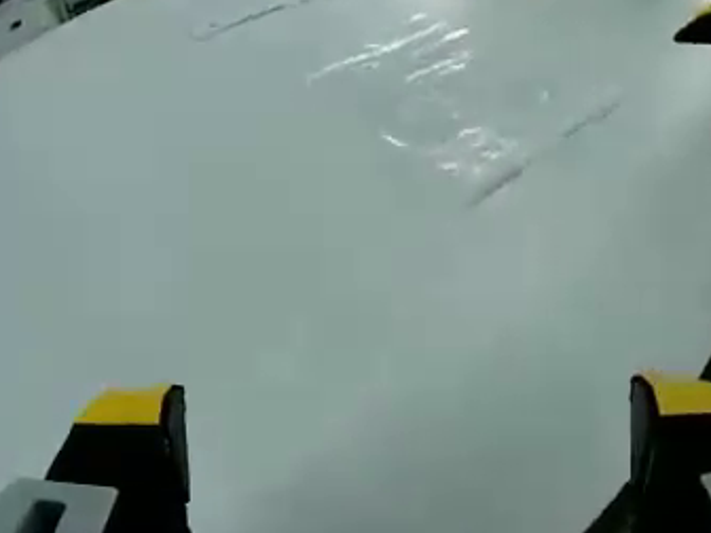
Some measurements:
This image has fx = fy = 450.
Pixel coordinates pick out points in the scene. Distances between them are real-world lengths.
dist pixel (x=140, y=197) to pixel (x=508, y=92): 11.0 inches
dist pixel (x=699, y=252) to pixel (x=51, y=347): 14.1 inches
dist pixel (x=269, y=15) to pixel (x=504, y=515): 22.0 inches
depth diff pixel (x=508, y=92) - pixel (x=699, y=252): 4.6 inches
far object pixel (x=563, y=301) vs pixel (x=269, y=15): Pixel (x=269, y=15)
depth reading for pixel (x=504, y=515): 5.4 inches
farther object (pixel (x=51, y=347) | pixel (x=140, y=197)): Pixel (x=140, y=197)
